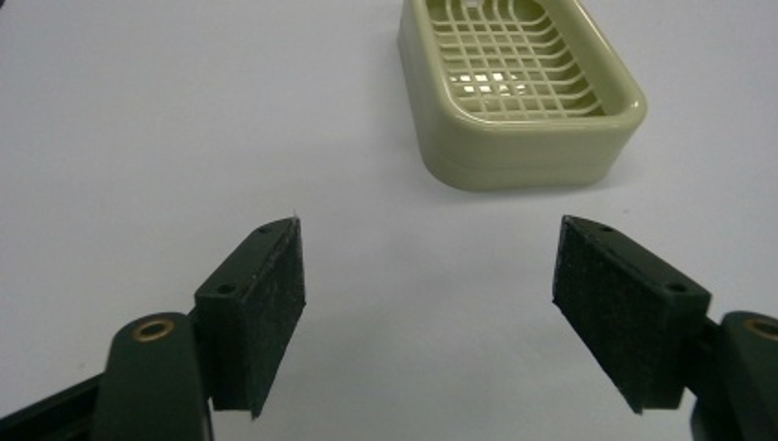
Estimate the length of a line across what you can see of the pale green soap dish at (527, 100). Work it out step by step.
Real span ≈ 9.6 cm
Opposite edges: (410, 95), (643, 95)
Span in the image = 643 − 410 = 233 px
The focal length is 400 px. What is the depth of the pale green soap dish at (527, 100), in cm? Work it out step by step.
Distance = focal length × real span / span in the image = 400 × 9.6 / 233 = 16.5 cm
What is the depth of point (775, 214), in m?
0.168
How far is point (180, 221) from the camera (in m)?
0.154
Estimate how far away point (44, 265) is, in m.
0.142
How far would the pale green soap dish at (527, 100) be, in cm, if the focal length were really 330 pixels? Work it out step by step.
Distance = focal length × real span / span in the image = 330 × 9.6 / 233 = 13.6 cm
